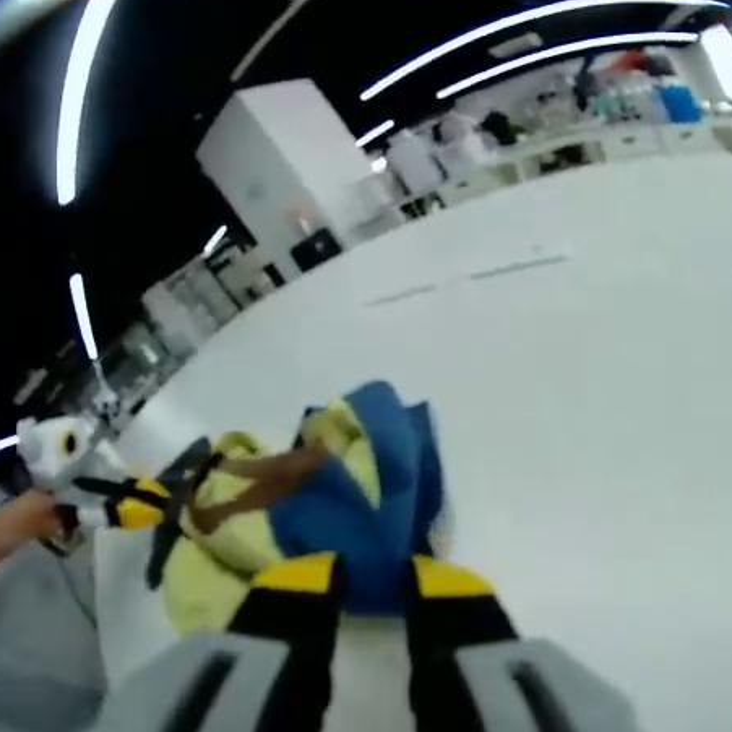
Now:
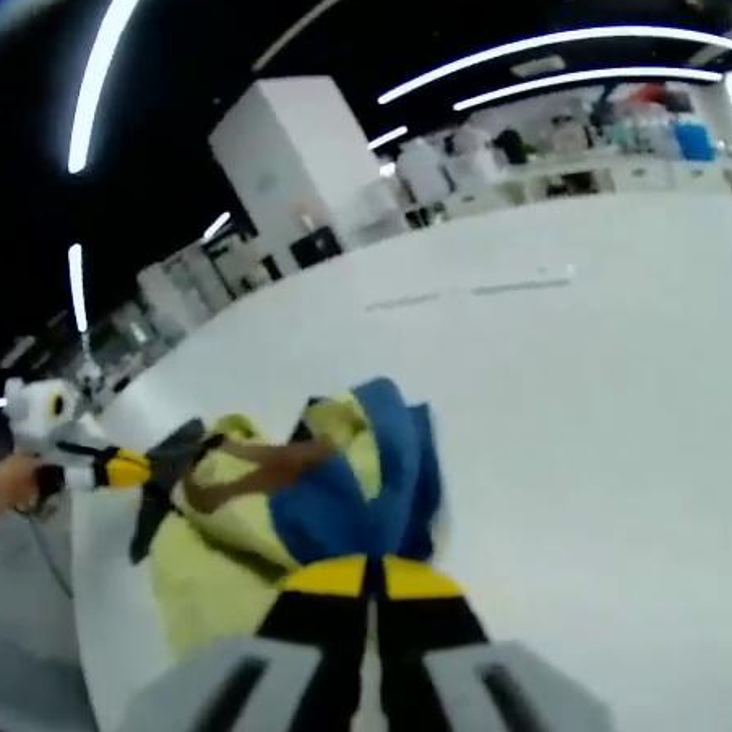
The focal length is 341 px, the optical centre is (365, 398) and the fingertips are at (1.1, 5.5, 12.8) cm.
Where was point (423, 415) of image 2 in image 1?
[421, 414]
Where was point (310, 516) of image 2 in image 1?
[311, 528]
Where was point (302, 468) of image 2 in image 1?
[299, 480]
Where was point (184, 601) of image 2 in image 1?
[195, 622]
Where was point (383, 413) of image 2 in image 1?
[378, 417]
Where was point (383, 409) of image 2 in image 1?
[378, 414]
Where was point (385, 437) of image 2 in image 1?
[381, 442]
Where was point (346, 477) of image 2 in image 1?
[345, 486]
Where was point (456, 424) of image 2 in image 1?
[457, 418]
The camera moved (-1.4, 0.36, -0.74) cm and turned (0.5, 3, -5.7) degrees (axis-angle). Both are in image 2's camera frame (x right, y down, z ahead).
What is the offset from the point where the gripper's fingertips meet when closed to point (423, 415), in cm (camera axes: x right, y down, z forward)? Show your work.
In image 1: (421, 414)
Lens distortion: small
Corrected for the turn = (421, 414) rotated by (-0.5, -3, 5.7) degrees = (401, 421)
Parallax in x = 401 - 423 = -22 px
Pixels from centre = 401 - 365 = 36 px
Depth = (focal length · move right - pixels from centre · move ahead) / parallax = (341 · (-1.4) - 36 · (-0.74)) / (-22) = (-477.4 - (-26.64)) / (-22) = -450.76 / (-22) = 20.5 cm
Right of the camera = (x - centre x) · depth / focal length = (423 - 365) · 20.5 / 341 = 3.5 cm
Down from the camera = (y - centre y) · depth / focal length = (415 - 398) · 20.5 / 341 = 1.0 cm
Offset = (right, down, depth) - fingertips = (3.5, 1.0, 20.5) - (1.1, 5.5, 12.8) = (2.4, -4.5, 7.7) cm
Between the fingers? no
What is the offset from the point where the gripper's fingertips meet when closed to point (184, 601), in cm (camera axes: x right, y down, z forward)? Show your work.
In image 1: (195, 622)
Lens distortion: too large to triangulate
Depth ≈ 16.4 cm
Right of the camera ≈ -11.4 cm
Down from the camera ≈ 12.7 cm
Offset = (right, down, depth) - fingertips = (-11.4, 12.7, 16.4) - (1.1, 5.5, 12.8) = (-12.5, 7.2, 3.6) cm
Between the fingers? no
